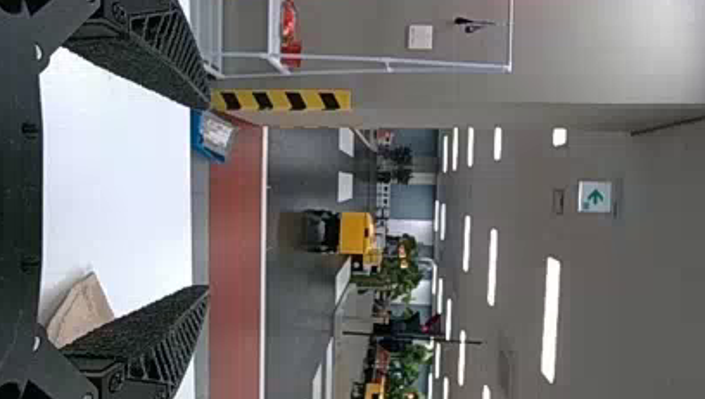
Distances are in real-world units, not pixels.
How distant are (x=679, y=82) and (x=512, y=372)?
4425 millimetres

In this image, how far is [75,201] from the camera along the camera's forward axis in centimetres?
32.4

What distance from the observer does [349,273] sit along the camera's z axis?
8.628 m

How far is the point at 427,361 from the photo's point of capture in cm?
1254.0

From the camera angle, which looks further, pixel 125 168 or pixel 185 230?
pixel 185 230

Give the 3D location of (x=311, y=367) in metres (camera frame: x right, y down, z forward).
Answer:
(-0.535, 2.223, 4.965)

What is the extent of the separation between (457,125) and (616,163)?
129.3cm

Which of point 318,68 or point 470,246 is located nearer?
point 318,68

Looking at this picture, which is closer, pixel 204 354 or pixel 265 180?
pixel 204 354

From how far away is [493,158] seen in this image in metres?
6.547

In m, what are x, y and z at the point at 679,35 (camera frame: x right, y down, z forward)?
(1.590, -0.798, 1.778)

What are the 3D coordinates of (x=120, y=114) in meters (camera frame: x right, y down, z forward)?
(-0.232, -0.085, 0.373)

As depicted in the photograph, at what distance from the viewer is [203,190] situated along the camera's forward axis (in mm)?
2140

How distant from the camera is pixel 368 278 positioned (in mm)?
8804

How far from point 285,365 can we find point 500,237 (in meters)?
3.898

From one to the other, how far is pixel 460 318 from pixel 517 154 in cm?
507.4

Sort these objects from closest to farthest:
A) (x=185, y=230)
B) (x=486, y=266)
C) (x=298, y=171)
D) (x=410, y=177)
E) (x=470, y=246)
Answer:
(x=185, y=230) → (x=298, y=171) → (x=486, y=266) → (x=470, y=246) → (x=410, y=177)

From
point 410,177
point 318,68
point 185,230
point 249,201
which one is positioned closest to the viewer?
point 185,230

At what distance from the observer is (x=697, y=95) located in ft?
5.831

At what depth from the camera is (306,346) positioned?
4.670m

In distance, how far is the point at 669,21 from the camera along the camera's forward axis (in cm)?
178.3

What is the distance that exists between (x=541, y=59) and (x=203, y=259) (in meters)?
2.118

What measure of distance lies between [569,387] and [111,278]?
4.096 meters
